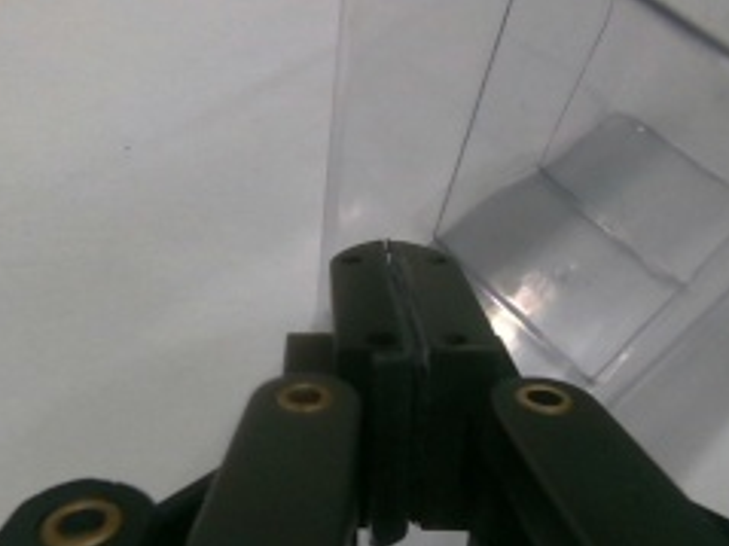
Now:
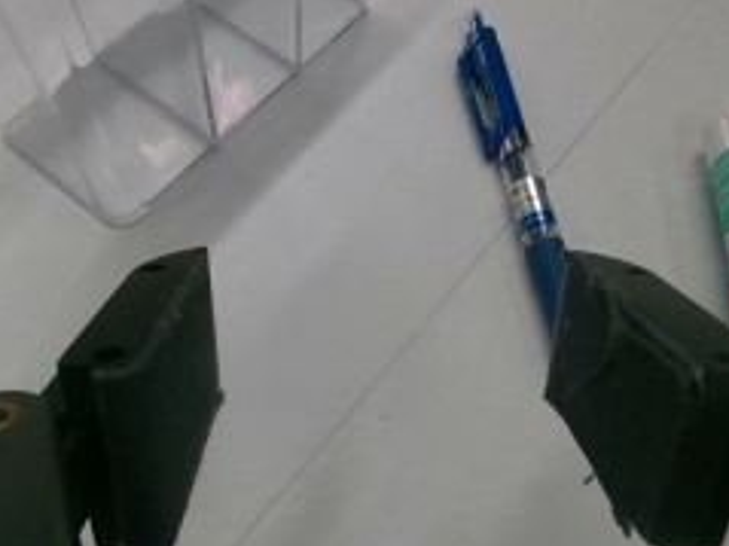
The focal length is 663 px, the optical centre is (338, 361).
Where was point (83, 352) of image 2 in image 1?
on the gripper
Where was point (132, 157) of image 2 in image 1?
[599, 319]
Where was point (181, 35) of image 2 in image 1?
[638, 175]
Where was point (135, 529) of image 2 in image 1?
on the gripper
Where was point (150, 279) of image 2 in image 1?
on the gripper
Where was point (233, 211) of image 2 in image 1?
out of view
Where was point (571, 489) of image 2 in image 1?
out of view
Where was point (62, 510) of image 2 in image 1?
on the gripper
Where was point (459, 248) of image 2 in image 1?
out of view
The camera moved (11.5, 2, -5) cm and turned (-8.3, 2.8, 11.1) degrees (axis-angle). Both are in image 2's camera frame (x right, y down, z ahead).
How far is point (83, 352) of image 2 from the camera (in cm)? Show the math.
Match in image 1: it moves with the camera, so can't triangulate
Estimated depth ≈ 8.2 cm
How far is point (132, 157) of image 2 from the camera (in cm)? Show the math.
Match in image 1: (599, 319)
Lens distortion: small
Corrected for the turn = (599, 319) rotated by (8.3, -2.8, -11.1) degrees = (546, 176)
Disparity in x = 546 − 132 = 414 px
Pixels from centre = 546 − 338 = 208 px
Depth = (focal length × move right − pixels from centre × move ahead) / disparity = (663 × 11.5 − 208 × (-5)) / 414 = (7624.5 − (-1040)) / 414 = 8664.5 / 414 = 20.9 cm
